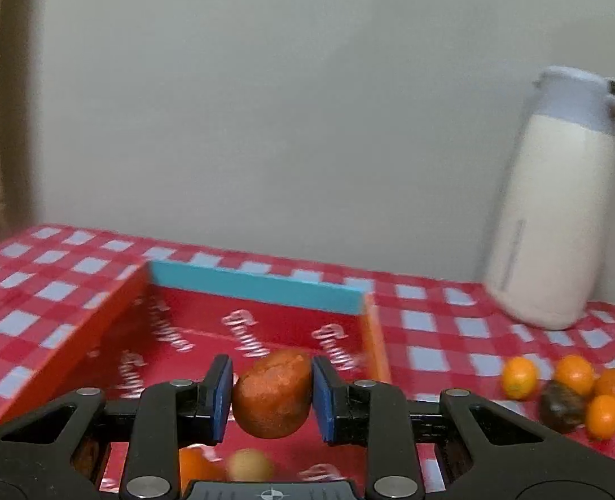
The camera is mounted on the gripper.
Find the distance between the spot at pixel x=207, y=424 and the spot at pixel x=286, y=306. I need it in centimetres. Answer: About 21.1 centimetres.
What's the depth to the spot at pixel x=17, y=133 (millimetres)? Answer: About 508 millimetres.
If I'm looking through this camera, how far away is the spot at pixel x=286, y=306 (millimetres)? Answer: About 306 millimetres.
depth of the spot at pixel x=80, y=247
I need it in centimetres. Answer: About 44.0 centimetres.
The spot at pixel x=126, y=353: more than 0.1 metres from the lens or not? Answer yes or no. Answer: Yes.
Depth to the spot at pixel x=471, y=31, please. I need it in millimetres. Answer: About 426 millimetres.
